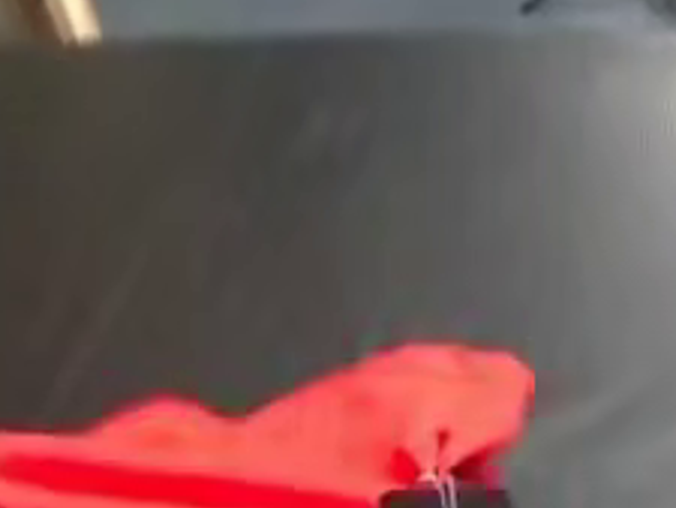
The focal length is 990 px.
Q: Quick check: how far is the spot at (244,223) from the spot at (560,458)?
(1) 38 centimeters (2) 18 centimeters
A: 2
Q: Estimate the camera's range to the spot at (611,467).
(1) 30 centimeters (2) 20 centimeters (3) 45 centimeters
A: 1
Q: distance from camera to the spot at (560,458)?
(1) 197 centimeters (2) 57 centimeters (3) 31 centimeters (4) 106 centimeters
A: 3
